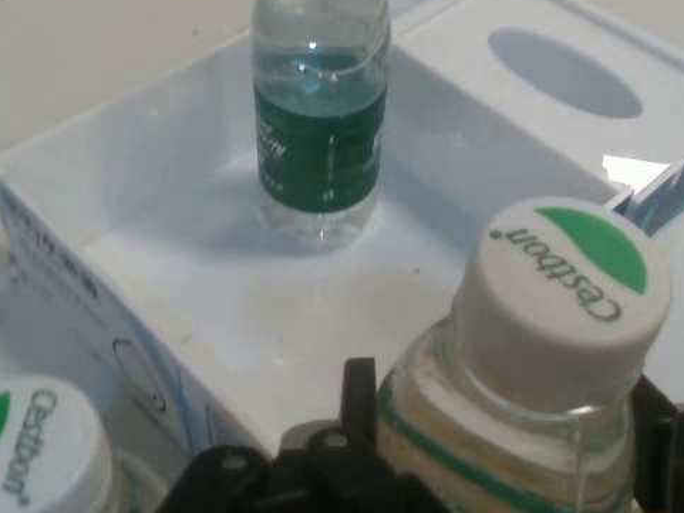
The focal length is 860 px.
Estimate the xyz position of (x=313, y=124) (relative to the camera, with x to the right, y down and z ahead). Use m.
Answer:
(-0.012, -0.057, 0.368)

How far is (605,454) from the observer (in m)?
0.154

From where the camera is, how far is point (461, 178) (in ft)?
1.469

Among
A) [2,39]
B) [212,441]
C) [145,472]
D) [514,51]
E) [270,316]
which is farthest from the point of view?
[2,39]

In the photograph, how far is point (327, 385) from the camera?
15.32 inches

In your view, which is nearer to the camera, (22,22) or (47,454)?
(47,454)

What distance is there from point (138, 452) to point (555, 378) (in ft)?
0.854

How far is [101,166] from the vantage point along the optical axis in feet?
1.341

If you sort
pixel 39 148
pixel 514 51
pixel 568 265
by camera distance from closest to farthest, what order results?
pixel 568 265, pixel 39 148, pixel 514 51

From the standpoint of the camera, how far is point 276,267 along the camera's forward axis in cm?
43.0

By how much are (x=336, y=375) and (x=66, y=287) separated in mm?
125

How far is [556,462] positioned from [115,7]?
0.503 m

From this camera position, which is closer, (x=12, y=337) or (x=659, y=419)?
(x=659, y=419)

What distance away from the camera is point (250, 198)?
18.14 inches

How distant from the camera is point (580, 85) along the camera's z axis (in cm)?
44.1

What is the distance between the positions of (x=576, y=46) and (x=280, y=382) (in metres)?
0.229

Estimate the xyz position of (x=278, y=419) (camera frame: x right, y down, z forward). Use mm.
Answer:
(-28, 72, 376)

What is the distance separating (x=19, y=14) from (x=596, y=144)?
382mm

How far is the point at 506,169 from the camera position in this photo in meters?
0.420

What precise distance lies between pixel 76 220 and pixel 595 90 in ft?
0.871

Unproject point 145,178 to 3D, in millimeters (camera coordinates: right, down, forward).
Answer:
(-100, -40, 435)

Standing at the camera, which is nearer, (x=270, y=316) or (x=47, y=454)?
(x=47, y=454)

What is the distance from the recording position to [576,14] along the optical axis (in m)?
0.459
